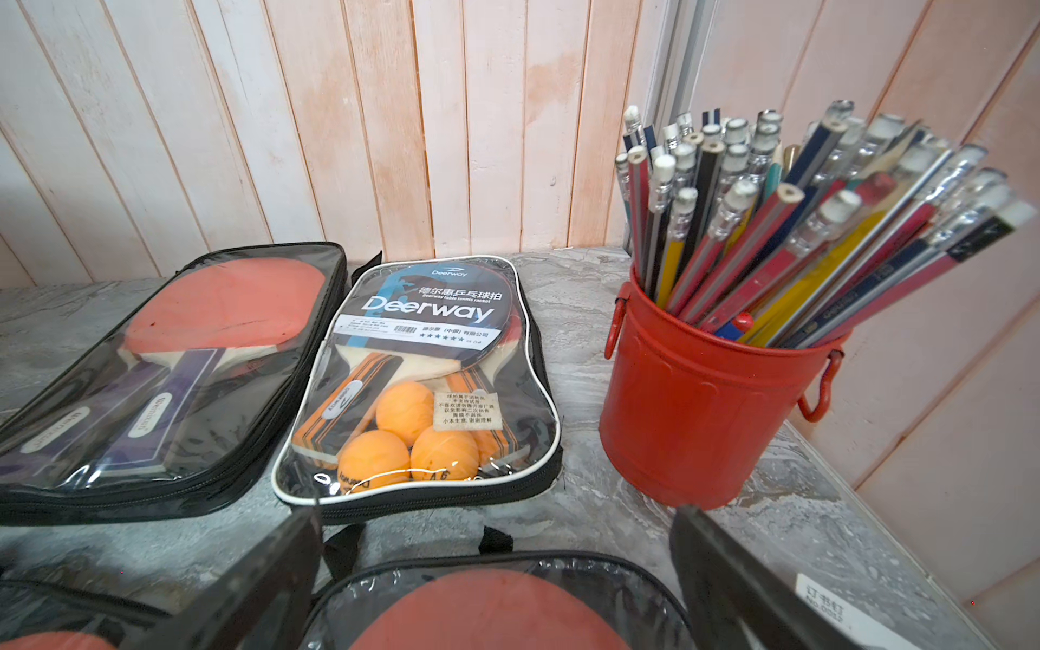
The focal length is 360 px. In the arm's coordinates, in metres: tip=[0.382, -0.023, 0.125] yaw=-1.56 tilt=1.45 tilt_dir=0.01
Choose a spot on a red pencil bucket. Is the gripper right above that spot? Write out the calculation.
Red pencil bucket: pixel (697, 404)
Where the gripper would land: below the image
Gap right in the image ≈ 0.091 m
Gap up in the image ≈ 0.073 m
Image right, in the arm's axes = (cos(yaw), sin(yaw)) = (cos(-1.56), sin(-1.56)) = (0.011, -1.000)
Image up, in the arm's axes = (-sin(yaw), cos(yaw)) = (1.000, 0.011)
Move = gap right * image right + gap up * image up = 0.091 * (0.011, -1.000) + 0.073 * (1.000, 0.011) = (0.074, -0.090) m
Goal = tip + move = (0.382, -0.023) + (0.074, -0.090) = (0.456, -0.113) m
Distance to move = sqrt(0.074^2 + (-0.090)^2) = 0.117 m
Lined up (within 0.02 m)? 0.117 >= 0.02, so no
